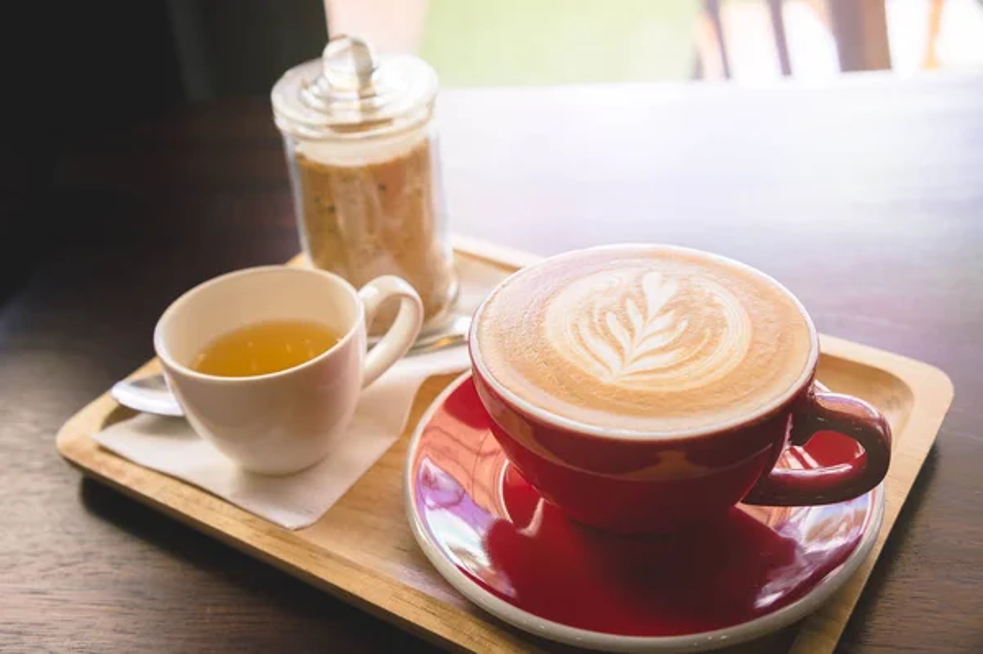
Give an estimate of the distance between the glass jar at (367, 171) and the white ceramic cup at (298, 390). Answer: 11.1 centimetres.
I'm trying to figure out if the glass jar at (367, 171) or the red coffee cup at (688, 458) is closer to the camera. Which? Answer: The red coffee cup.
Is it the case that the white ceramic cup at (298, 390) is closer to the camera than point (898, 222)? Answer yes or no. Answer: Yes.
How far is the white paper napkin at (325, 474) away from point (723, 484)? Answer: 14.9 centimetres.
